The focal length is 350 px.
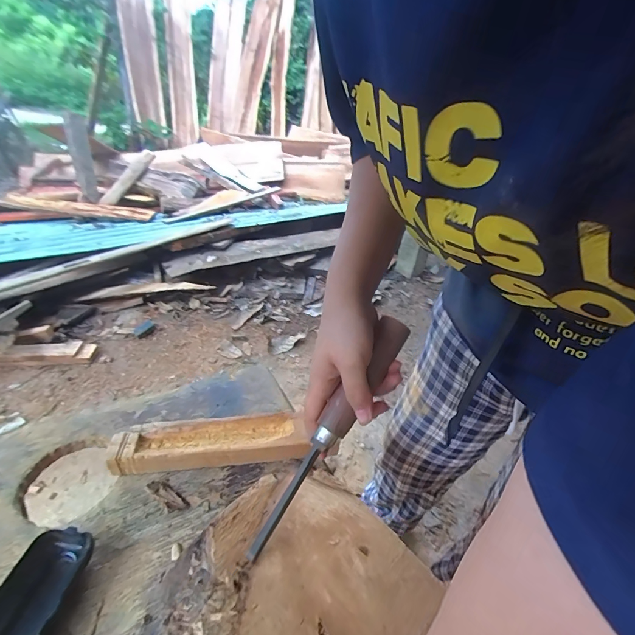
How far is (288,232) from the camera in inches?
95.14

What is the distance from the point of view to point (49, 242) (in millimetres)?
2203

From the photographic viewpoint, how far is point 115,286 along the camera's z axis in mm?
2010

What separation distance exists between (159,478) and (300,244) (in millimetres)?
2024

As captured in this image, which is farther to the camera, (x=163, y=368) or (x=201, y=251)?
(x=201, y=251)

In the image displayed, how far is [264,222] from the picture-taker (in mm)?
2471

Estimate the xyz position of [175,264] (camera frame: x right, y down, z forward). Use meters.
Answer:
(-0.831, -0.311, 2.066)

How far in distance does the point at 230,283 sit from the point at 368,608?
1950 mm

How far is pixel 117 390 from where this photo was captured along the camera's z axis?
143.2 cm

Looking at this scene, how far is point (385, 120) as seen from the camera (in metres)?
0.217

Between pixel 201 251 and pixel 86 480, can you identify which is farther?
pixel 201 251

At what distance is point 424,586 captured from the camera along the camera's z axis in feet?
1.011

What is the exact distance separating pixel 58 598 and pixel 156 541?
0.261 ft

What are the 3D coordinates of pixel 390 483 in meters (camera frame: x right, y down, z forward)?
(0.151, 0.346, 0.734)

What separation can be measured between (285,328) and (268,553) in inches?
59.60

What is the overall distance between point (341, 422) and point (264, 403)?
201 millimetres

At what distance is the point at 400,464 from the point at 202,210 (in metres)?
2.476

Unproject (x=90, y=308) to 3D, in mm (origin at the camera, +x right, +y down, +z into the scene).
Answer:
(-1217, -51, 1892)

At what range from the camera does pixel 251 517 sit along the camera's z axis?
34.8 cm

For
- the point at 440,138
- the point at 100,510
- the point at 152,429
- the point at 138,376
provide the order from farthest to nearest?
the point at 138,376, the point at 152,429, the point at 100,510, the point at 440,138

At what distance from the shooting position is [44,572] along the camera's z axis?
310 millimetres

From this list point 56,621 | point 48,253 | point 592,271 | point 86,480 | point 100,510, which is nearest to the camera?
point 592,271

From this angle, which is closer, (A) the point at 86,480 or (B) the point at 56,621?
(B) the point at 56,621
